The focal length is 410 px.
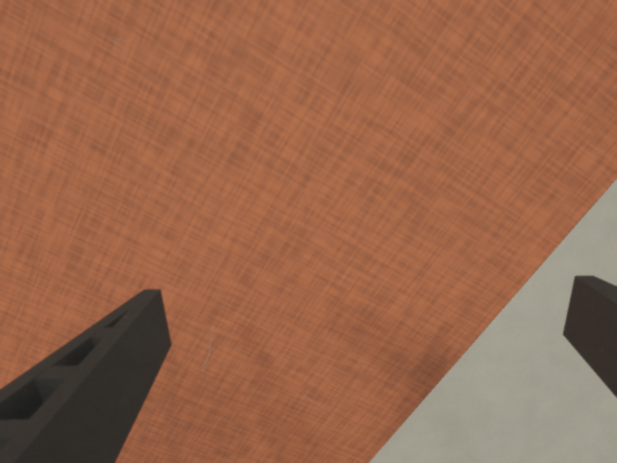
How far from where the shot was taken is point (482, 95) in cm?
13.1

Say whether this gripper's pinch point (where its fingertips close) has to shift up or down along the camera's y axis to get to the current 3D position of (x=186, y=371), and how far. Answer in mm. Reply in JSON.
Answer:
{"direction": "down", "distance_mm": 36}

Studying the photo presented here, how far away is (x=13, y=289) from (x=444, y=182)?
158mm

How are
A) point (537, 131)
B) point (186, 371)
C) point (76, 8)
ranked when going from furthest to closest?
point (186, 371), point (537, 131), point (76, 8)

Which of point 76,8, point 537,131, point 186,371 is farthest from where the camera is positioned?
point 186,371

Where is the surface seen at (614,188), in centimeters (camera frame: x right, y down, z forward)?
(77.9, -10.9, 104.6)

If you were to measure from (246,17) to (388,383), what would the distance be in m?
0.147

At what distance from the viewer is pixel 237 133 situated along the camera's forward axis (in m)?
0.132

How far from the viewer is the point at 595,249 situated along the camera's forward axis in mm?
1109

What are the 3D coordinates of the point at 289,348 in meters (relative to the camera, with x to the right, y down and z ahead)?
(-0.008, 0.047, 0.164)

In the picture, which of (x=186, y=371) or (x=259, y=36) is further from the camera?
(x=186, y=371)

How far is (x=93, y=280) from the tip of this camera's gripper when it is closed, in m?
0.101

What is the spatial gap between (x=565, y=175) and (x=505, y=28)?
0.054 meters

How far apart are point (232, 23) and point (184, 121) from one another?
32mm

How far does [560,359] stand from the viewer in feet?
4.088

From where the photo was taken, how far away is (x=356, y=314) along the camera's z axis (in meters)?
0.160

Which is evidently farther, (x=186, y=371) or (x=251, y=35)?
(x=186, y=371)

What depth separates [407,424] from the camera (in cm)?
131.5

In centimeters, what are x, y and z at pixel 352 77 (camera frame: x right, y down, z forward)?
(1.4, -4.8, 12.7)

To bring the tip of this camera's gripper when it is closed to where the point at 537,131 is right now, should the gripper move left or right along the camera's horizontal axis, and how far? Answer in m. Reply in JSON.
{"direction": "right", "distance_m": 0.062}

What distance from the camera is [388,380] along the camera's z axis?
0.568 ft

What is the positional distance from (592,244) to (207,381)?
1233 mm

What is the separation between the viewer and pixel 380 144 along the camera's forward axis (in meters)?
0.135

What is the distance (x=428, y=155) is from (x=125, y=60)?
99 millimetres

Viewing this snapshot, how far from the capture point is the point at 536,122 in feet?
0.444

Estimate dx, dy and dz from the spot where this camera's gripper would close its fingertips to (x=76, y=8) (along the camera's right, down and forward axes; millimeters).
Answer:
(-80, -84, 10)
